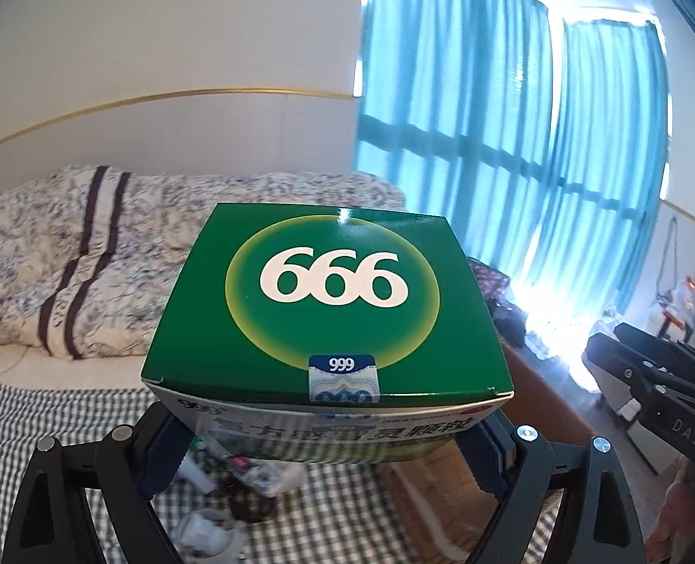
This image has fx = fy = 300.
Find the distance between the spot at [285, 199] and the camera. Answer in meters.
I'd estimate 0.836 m.

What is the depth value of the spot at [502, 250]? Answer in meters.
2.056 m or so.

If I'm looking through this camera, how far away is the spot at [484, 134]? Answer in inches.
Its depth is about 62.0 in.

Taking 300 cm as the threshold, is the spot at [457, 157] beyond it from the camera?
Nope

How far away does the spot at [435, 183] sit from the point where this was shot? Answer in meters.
1.592 m, roughly.

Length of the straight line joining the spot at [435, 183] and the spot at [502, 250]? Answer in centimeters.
86.9 cm or so.

